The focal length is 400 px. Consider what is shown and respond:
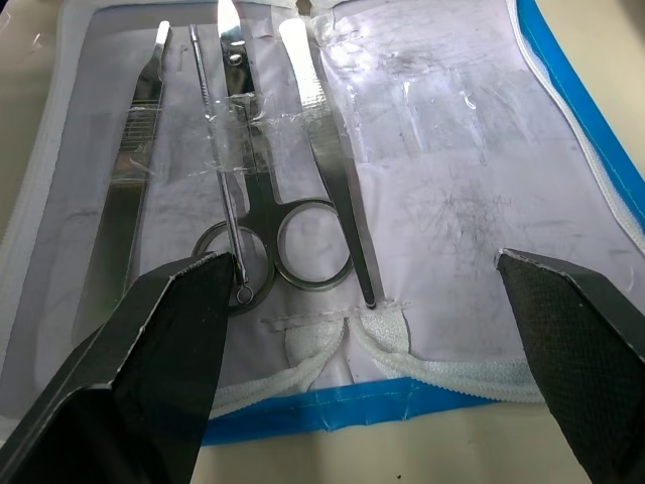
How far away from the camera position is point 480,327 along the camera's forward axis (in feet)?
0.32

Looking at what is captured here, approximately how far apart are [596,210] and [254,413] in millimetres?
105

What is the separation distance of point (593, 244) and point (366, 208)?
0.201ft

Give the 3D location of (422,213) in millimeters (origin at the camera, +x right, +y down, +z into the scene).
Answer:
(28, -7, 115)

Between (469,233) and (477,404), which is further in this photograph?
(469,233)

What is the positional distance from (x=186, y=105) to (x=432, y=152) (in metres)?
0.08

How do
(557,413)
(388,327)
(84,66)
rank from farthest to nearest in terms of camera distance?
1. (84,66)
2. (388,327)
3. (557,413)

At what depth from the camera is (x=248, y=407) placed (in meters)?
0.09

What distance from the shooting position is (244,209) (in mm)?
112

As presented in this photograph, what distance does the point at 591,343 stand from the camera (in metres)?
0.07

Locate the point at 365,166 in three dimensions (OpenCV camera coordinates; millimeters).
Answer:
(12, -21, 120)

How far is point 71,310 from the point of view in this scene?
97 mm

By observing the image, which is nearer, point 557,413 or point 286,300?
point 557,413

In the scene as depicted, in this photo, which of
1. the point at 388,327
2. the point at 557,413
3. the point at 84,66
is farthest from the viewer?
the point at 84,66

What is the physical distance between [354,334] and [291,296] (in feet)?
0.06

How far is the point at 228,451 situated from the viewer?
0.09 meters

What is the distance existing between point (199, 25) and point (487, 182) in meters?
0.12

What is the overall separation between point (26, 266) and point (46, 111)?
0.176 feet

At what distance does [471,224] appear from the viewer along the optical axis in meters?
0.11

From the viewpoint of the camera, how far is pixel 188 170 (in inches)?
4.61

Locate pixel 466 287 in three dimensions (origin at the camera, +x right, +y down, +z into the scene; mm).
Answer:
(37, 13, 102)

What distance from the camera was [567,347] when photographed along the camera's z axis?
0.07 m

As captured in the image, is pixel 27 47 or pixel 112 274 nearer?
pixel 112 274
